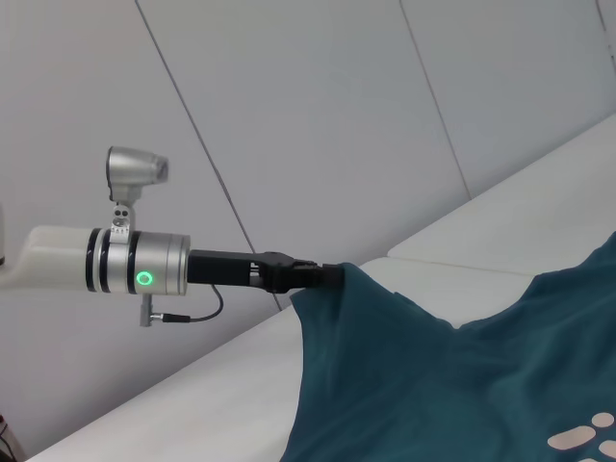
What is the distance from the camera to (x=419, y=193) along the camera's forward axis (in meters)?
0.97

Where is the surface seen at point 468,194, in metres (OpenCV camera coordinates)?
(0.266, -0.067, 1.007)

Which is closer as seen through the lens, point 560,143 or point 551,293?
point 551,293

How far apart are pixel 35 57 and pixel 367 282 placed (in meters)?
0.53

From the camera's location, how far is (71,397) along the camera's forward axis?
0.80m

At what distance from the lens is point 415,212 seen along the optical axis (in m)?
0.97

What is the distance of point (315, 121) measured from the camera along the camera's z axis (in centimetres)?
89.7

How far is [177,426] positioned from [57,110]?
430 mm

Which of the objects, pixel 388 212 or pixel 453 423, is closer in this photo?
pixel 453 423

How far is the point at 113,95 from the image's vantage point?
78.4 centimetres

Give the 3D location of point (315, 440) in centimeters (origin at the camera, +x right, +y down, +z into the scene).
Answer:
(0.1, 16.6, 47.0)

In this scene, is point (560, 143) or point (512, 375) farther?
point (560, 143)

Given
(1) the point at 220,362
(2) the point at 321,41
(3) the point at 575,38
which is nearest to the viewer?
(1) the point at 220,362

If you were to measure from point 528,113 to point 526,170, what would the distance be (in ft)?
0.35

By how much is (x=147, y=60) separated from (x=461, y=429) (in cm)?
62.6

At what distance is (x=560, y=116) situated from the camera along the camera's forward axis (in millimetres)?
1060

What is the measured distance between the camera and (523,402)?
1.380 feet

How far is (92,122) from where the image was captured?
0.78 metres

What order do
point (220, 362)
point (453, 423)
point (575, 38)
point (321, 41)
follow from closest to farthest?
1. point (453, 423)
2. point (220, 362)
3. point (321, 41)
4. point (575, 38)

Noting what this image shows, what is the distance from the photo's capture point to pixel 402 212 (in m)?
0.96

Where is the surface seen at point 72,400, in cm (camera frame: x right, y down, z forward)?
(-32.9, 22.9, 80.5)

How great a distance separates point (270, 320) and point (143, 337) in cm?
18.1

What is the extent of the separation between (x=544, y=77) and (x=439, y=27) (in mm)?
226
